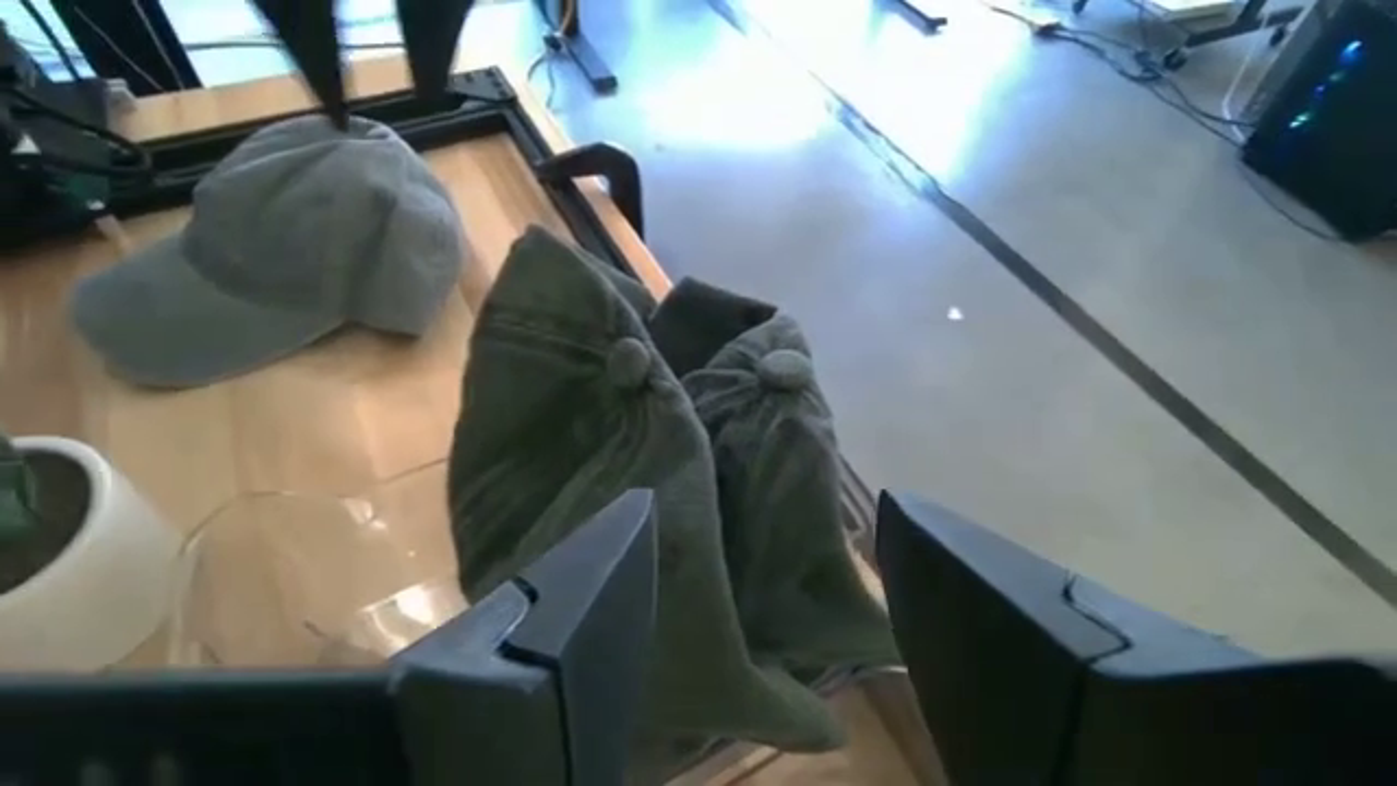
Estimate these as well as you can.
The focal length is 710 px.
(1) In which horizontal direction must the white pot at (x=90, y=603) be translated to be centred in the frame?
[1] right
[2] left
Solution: [1] right
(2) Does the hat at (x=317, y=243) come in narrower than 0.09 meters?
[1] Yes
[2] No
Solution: [2] No
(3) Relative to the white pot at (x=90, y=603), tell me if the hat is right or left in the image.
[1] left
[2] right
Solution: [2] right
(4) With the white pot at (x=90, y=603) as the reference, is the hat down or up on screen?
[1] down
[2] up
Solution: [2] up
